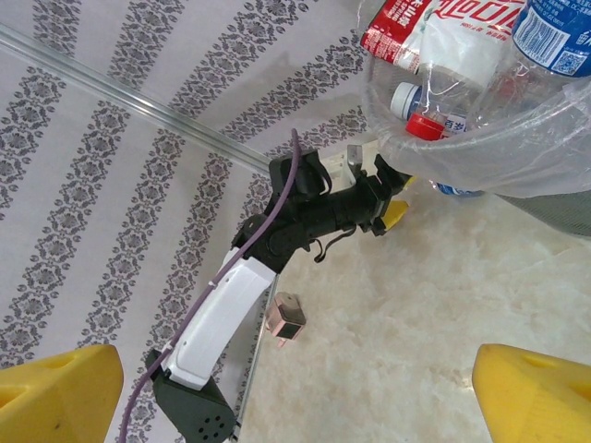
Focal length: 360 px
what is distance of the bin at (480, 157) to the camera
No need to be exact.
24 centimeters

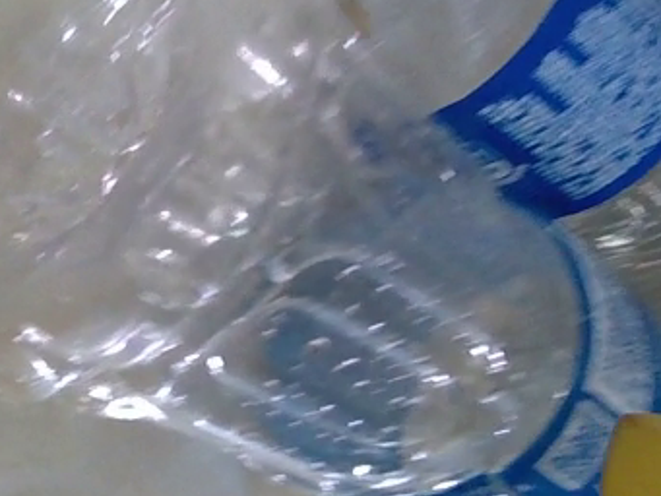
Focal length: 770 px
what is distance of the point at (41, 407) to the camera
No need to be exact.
13 centimeters

